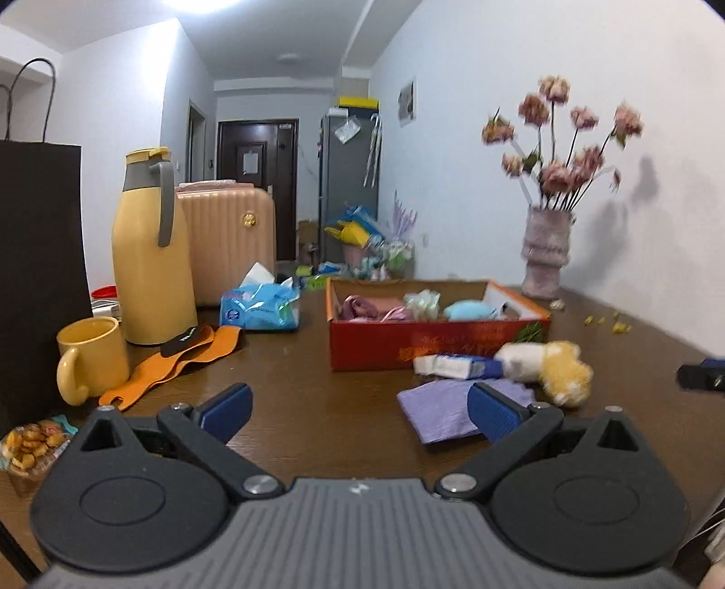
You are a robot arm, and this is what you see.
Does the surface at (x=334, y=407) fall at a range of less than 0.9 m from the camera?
yes
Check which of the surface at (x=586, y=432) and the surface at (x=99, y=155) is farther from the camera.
Probably the surface at (x=99, y=155).
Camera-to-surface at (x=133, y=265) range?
Around 0.42 m.
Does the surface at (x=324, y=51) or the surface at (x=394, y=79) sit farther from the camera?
It's the surface at (x=324, y=51).
